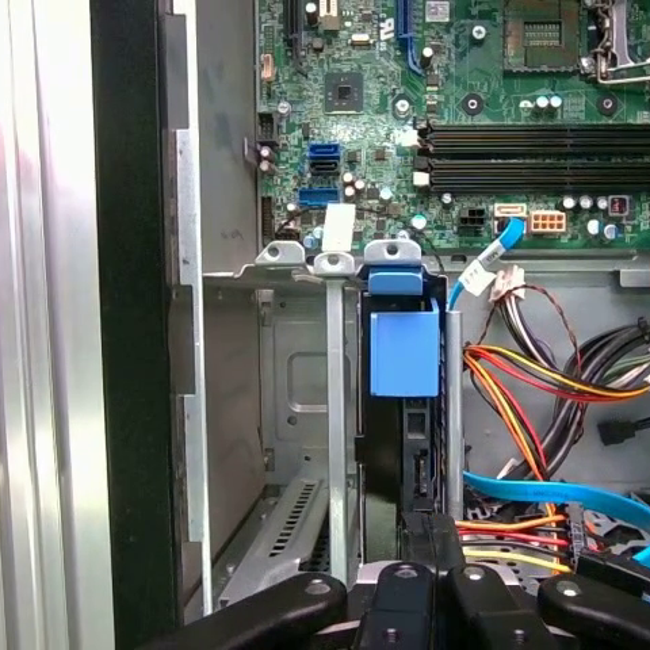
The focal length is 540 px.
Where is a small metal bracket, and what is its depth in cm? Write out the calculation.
Position in the image: (280, 253)
Opposite edges: (259, 253), (304, 253)
Apparent span = 304 - 259 = 45 px
Physical span ≈ 1.4 cm
Depth = focal length · physical span / apparent span = 540 · 1.4 / 45 = 16.8 cm
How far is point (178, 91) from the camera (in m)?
0.150
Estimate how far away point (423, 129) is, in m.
0.280
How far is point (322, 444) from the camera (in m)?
0.321
